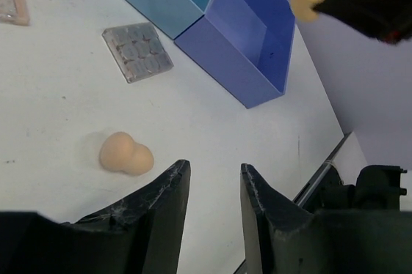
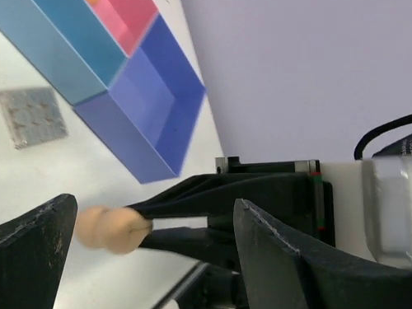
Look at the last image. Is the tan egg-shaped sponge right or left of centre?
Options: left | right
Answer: left
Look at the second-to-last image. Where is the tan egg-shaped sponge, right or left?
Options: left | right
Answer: left
